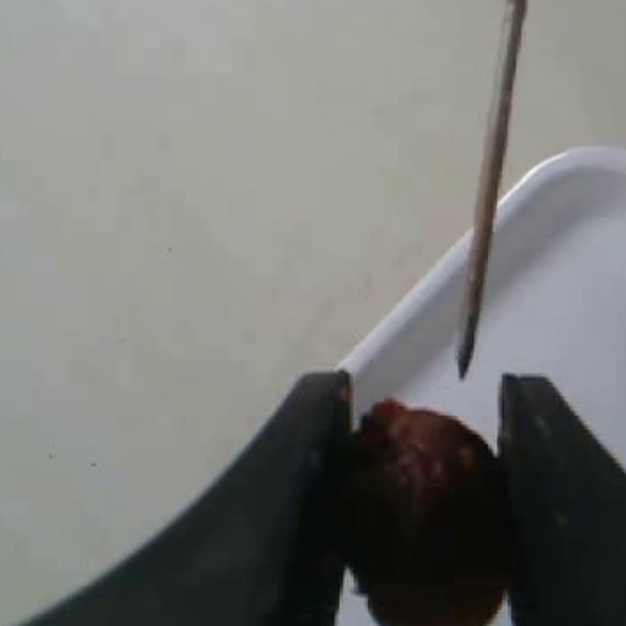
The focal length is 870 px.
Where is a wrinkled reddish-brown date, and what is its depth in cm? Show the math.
Position in the image: (423, 480)
Edges: (345, 525), (506, 525)
Span in the image = 506 - 345 = 161 px
Actual span ~ 2.0 cm
Depth = focal length * actual span / span in the image = 870 * 2.0 / 161 = 10.8 cm
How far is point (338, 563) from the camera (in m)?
0.107
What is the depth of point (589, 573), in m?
0.072
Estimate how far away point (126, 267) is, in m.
0.322
